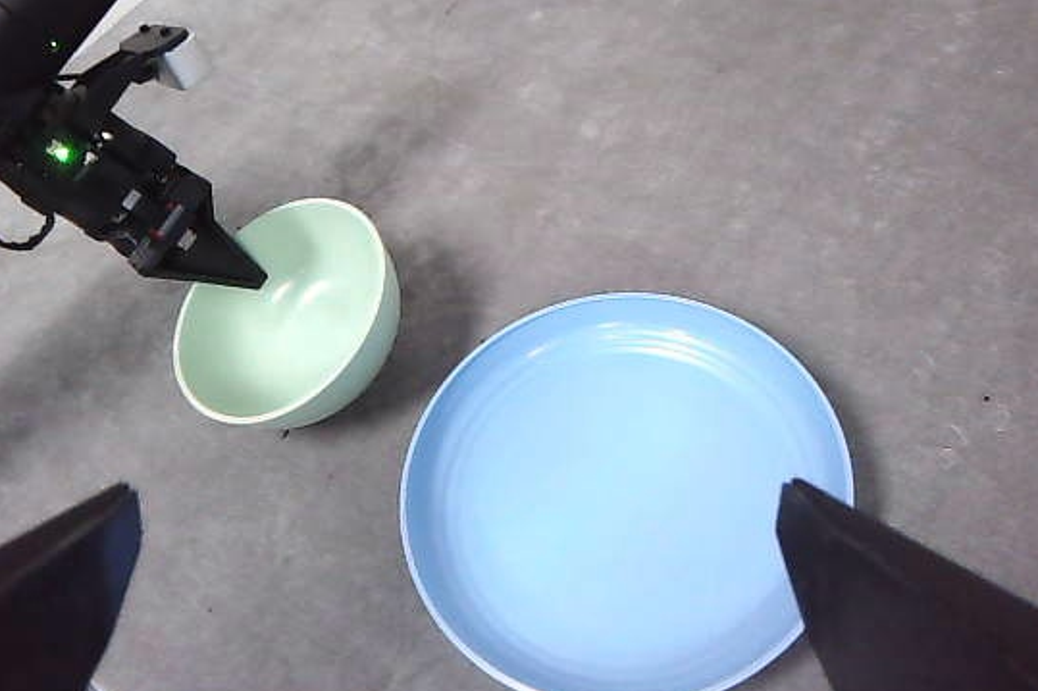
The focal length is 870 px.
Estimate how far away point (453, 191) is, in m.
0.565
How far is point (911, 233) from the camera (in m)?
0.447
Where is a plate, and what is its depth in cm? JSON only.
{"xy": [626, 499], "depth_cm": 40.2}
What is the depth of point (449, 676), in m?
0.383
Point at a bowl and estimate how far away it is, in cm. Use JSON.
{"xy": [311, 314], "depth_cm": 51.8}
